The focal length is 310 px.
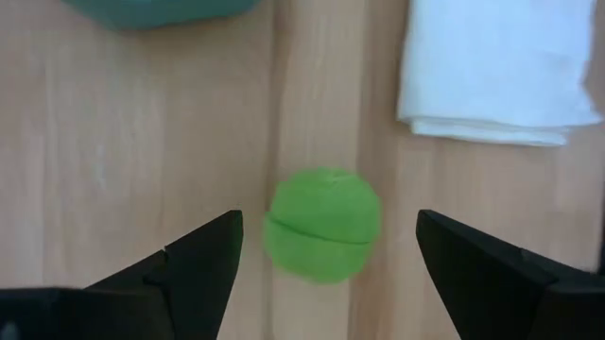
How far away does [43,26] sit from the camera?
0.12m

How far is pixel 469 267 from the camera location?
7.9cm

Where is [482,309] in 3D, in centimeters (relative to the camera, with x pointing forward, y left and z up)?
(7.5, -4.4, -3.4)

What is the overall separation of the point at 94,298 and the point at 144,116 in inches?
4.30

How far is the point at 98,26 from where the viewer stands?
12.7 cm

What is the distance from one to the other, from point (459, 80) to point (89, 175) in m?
0.18

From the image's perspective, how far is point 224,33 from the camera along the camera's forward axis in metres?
0.14

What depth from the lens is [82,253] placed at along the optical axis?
5.16 inches

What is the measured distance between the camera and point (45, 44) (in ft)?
0.41

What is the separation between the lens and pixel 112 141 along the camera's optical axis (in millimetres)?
131

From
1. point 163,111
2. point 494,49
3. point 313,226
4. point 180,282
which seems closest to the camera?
point 180,282

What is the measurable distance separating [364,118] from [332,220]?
0.218ft

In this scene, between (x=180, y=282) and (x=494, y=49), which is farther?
(x=494, y=49)

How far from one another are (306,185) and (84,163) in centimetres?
9.5

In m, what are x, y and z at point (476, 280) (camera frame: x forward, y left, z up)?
(0.077, -0.043, -0.027)

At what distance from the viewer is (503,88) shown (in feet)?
0.52

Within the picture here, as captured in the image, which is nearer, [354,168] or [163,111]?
[163,111]

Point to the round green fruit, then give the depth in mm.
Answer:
[322, 225], 115 mm
